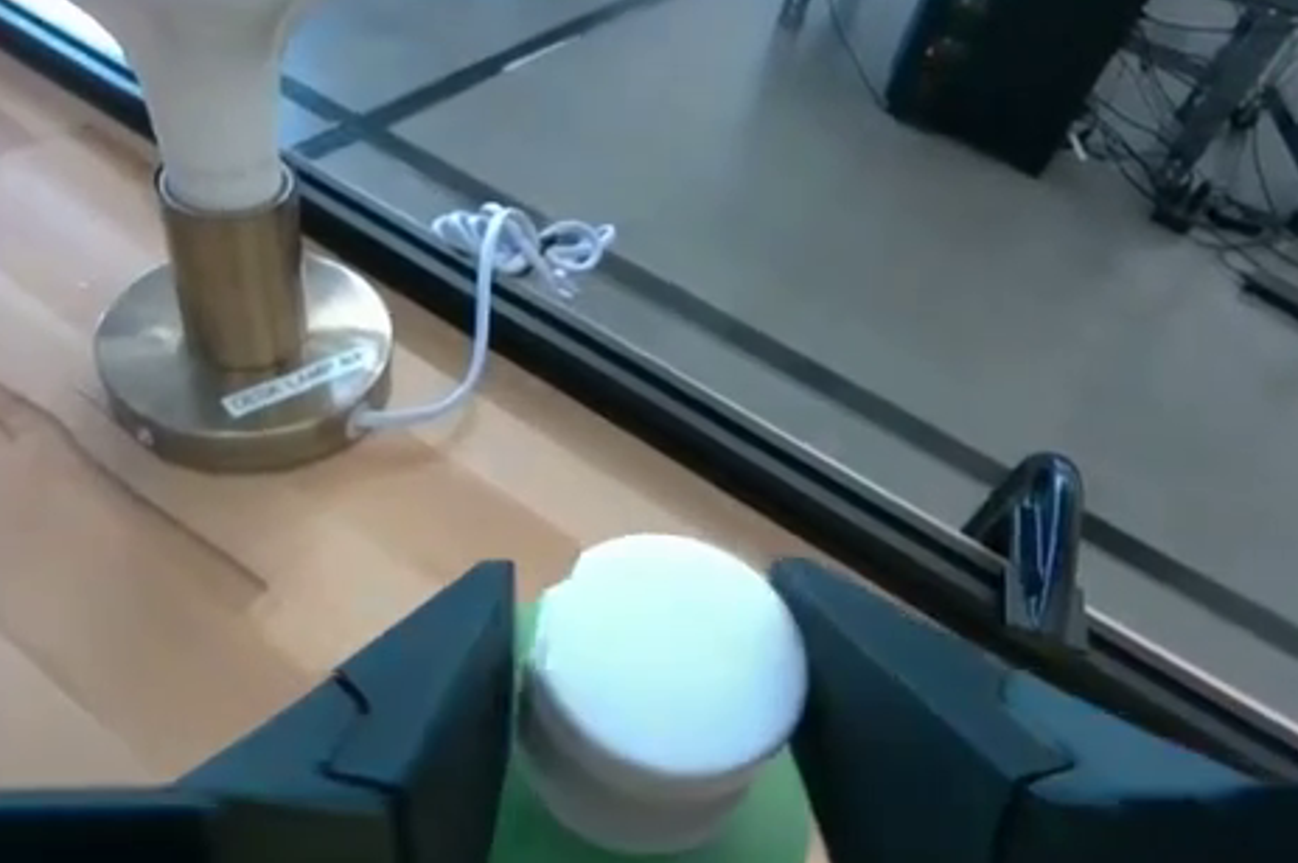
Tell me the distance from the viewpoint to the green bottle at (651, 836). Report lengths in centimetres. Close to 9.1 centimetres.
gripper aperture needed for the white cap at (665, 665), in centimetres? Probably around 2.5 centimetres.
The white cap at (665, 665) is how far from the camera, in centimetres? Its depth is about 8.7 centimetres.
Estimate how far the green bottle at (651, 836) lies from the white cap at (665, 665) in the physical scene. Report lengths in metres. Around 0.019 metres.
